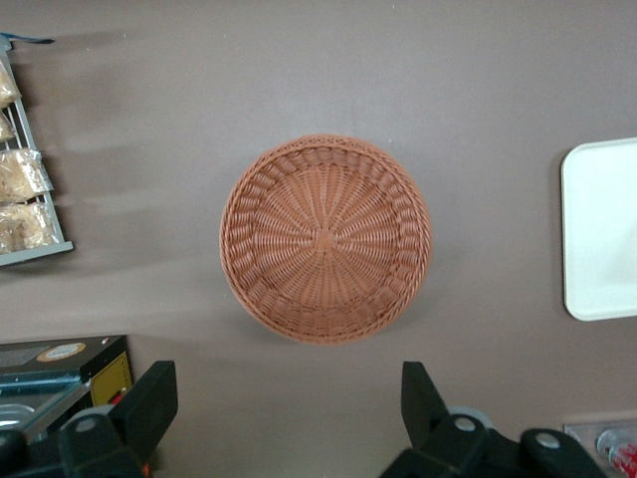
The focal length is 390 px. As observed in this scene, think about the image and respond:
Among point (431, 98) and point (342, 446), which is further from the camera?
point (342, 446)

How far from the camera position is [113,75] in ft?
1.821

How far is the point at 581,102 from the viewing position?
0.547m

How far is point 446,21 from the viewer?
53.5 cm

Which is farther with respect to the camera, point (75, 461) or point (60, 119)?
point (60, 119)

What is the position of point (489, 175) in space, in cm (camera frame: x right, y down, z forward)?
(24.7, -10.1, 56.6)

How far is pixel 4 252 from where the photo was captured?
21.14 inches

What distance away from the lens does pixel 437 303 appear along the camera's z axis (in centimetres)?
59.7

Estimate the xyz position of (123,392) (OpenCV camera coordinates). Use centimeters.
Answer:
(-30.4, 22.9, 59.1)

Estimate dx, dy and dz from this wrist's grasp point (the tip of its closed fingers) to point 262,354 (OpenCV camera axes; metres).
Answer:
(-0.082, 0.123, 0.452)

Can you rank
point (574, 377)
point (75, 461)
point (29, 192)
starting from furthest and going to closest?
point (574, 377) → point (29, 192) → point (75, 461)

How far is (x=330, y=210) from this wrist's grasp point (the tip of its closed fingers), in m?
0.414

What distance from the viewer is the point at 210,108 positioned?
1.834ft

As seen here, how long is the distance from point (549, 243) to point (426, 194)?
7.98 inches

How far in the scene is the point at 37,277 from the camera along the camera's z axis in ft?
1.978

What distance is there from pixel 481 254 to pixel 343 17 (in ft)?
1.301

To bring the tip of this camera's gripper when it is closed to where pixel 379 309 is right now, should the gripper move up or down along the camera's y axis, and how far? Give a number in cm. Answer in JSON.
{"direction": "down", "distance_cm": 4.2}

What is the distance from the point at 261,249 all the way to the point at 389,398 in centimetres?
31.7

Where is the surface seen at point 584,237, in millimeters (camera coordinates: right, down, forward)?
(396, -10, 576)

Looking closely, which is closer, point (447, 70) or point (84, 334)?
point (447, 70)

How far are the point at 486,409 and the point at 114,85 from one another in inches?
29.85

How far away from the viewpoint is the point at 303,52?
545 millimetres

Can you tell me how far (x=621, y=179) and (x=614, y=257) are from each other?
11.6 centimetres

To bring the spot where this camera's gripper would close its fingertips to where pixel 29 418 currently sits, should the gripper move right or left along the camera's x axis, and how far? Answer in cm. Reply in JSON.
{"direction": "left", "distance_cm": 31.7}

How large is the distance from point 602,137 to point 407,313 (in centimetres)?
38.0

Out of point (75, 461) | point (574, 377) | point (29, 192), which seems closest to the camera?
point (75, 461)

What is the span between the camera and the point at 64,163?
0.575 metres
